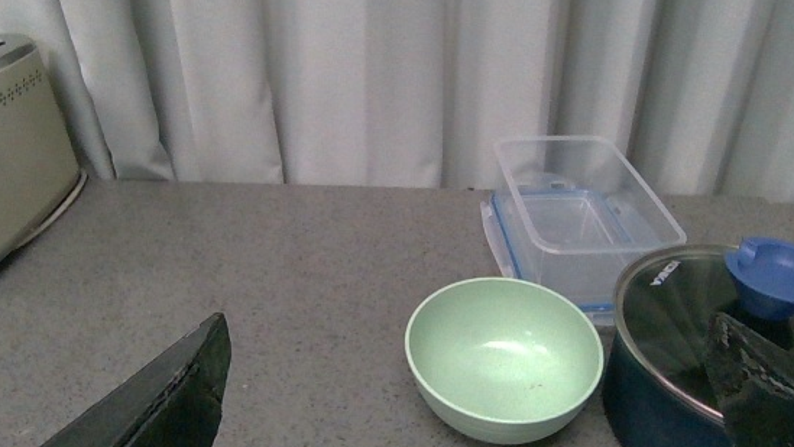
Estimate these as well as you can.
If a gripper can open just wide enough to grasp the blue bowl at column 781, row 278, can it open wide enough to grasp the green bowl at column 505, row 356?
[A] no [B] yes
A

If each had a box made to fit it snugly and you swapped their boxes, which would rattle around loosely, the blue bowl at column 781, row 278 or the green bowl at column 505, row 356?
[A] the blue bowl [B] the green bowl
A

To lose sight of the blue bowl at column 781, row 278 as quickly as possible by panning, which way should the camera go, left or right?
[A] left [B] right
A

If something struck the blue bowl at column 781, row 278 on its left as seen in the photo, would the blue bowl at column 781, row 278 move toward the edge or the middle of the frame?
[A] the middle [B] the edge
B

